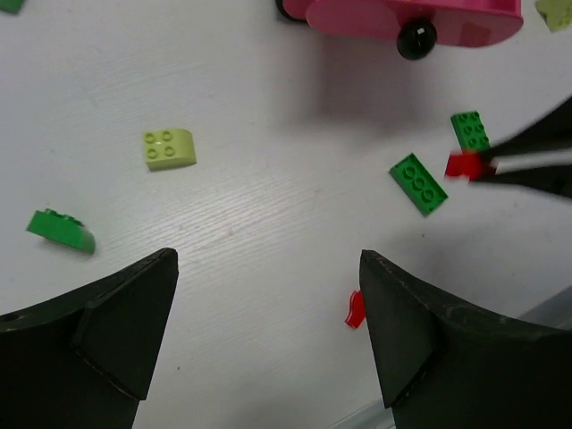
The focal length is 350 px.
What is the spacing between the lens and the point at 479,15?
0.28 metres

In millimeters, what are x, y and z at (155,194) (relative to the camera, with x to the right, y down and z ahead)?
(-122, -23, 345)

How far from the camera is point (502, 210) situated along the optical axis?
40.2cm

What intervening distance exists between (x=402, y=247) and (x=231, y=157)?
0.667 ft

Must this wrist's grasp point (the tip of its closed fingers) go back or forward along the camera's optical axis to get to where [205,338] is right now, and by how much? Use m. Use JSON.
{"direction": "forward", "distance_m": 0.172}

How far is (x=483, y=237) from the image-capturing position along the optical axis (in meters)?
0.39

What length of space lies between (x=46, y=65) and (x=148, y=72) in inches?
4.02

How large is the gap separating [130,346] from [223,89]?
1.089ft

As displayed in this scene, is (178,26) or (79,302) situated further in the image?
(178,26)

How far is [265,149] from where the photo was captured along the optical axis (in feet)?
1.23

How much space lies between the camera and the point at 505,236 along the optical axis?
0.39 m

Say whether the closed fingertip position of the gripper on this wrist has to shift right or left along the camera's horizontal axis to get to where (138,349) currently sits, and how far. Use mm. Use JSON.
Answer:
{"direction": "left", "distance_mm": 39}

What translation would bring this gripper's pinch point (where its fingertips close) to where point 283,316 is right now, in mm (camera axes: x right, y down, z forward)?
(10, 78, 187)

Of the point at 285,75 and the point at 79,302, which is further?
the point at 285,75

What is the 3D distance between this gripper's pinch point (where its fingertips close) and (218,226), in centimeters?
20.6

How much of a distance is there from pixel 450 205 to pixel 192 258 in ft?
0.94

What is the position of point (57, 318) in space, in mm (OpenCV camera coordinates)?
(-48, 22, 75)

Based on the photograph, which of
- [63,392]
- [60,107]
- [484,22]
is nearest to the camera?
[63,392]

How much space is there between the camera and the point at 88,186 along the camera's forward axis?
1.106ft

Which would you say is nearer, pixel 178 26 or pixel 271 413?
pixel 271 413

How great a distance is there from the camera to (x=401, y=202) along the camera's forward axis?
384 millimetres

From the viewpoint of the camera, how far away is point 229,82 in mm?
387

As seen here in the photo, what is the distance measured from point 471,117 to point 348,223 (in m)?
0.21

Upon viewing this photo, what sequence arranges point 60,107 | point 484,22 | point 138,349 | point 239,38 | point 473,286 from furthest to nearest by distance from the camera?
point 239,38 > point 473,286 > point 60,107 > point 484,22 > point 138,349

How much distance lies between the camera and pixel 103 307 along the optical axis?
0.09m

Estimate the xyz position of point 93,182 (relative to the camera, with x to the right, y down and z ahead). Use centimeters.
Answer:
(-18.0, -3.4, 33.8)

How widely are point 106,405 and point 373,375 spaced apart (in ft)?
0.98
